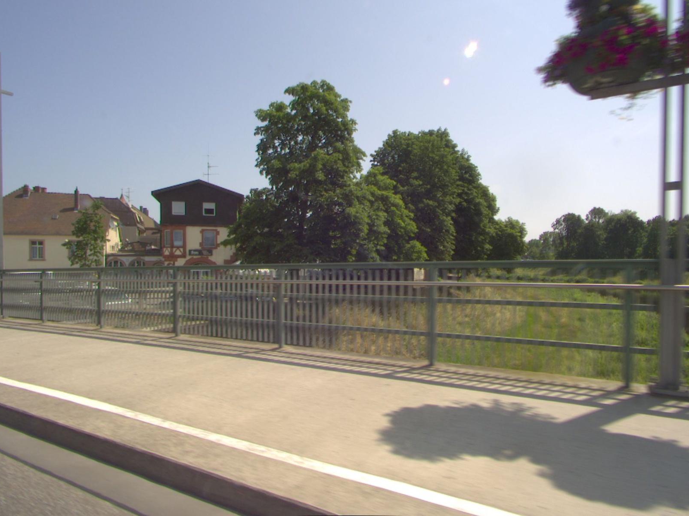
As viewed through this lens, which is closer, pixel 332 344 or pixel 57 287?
pixel 57 287

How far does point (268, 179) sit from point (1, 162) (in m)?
17.8

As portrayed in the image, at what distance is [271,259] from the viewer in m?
23.6

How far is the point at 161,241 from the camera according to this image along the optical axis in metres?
51.1

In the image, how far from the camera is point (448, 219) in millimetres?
43211

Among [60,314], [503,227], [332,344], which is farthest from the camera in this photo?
[503,227]

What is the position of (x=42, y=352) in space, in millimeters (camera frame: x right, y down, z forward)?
(-4870, 1466, 6828)

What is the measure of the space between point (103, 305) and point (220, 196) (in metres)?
38.6

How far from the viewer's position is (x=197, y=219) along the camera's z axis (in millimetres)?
45421

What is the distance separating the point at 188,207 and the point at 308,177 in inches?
1052

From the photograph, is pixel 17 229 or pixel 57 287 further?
pixel 17 229

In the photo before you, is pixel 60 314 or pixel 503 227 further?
pixel 503 227

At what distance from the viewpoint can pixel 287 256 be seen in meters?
23.0

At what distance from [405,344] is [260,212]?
41.3 feet

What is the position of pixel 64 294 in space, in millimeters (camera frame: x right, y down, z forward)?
(-6514, 814, 9884)

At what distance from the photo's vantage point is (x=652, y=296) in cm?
413

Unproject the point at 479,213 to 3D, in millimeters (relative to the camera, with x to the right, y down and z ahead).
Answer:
(14663, -4652, 45732)

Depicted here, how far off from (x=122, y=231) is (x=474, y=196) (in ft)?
163

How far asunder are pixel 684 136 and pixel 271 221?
23.2 meters

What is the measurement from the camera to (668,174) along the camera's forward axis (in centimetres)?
413

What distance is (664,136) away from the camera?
420 cm

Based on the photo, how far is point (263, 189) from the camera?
96.8 ft

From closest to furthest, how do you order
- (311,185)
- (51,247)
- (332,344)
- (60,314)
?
(60,314) < (311,185) < (332,344) < (51,247)
